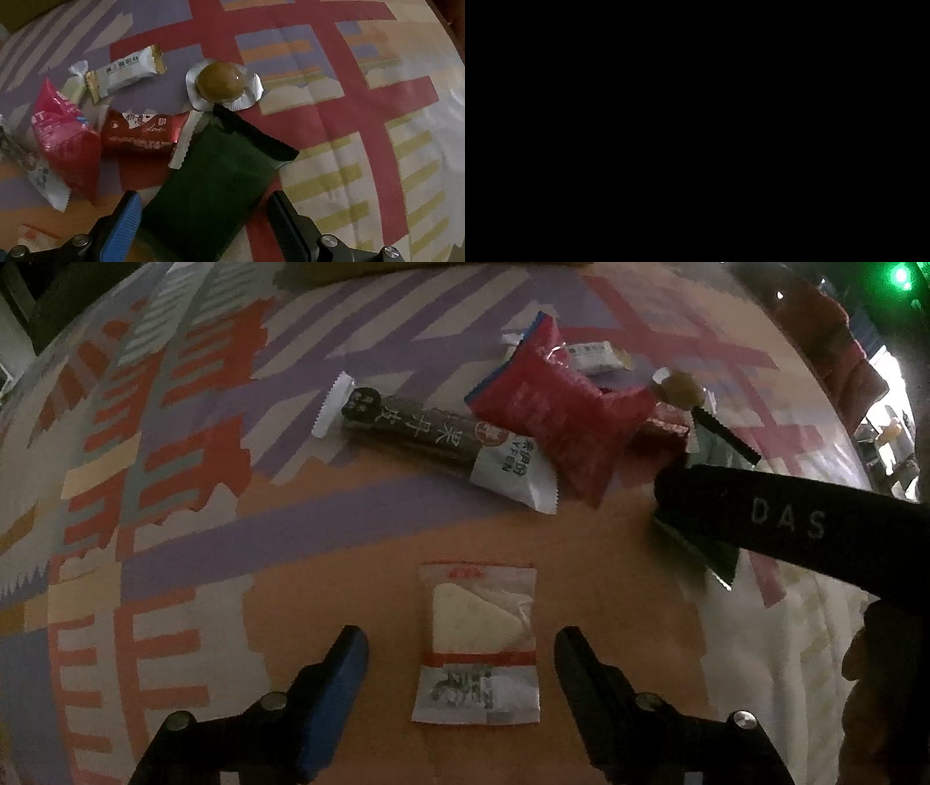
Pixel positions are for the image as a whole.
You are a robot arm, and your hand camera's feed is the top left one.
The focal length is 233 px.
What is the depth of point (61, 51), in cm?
16.8
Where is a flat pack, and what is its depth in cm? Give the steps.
Pixel: (216, 196)
Opposite edges: (178, 169), (247, 220)
Apparent span = √((247 − 178)² + (220 − 169)²) = 86 px
Physical span ≈ 4.5 cm
Distance = focal length × physical span ÷ apparent span = 233 × 4.5 ÷ 86 = 12.2 cm
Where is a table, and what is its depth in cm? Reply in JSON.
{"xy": [371, 173], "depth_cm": 11.8}
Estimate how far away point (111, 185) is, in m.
0.132
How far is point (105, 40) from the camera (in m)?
0.164
